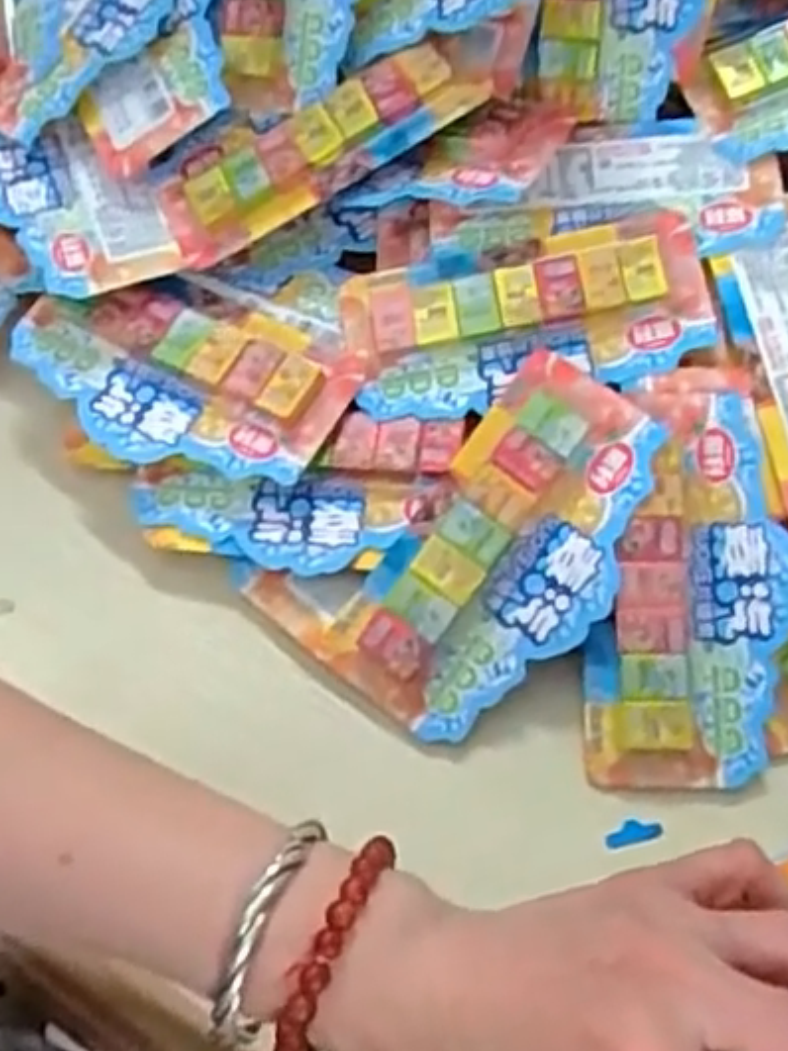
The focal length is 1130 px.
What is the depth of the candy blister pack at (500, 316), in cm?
45.8
